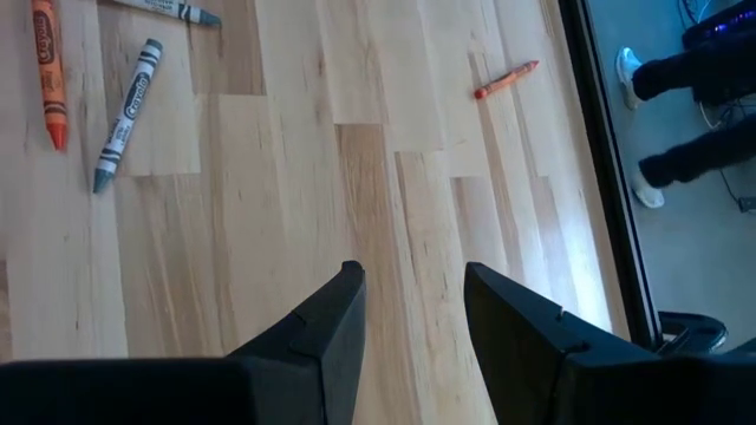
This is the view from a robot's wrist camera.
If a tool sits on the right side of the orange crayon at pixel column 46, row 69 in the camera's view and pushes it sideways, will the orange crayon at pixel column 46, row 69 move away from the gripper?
yes
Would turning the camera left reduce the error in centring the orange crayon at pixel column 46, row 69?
yes
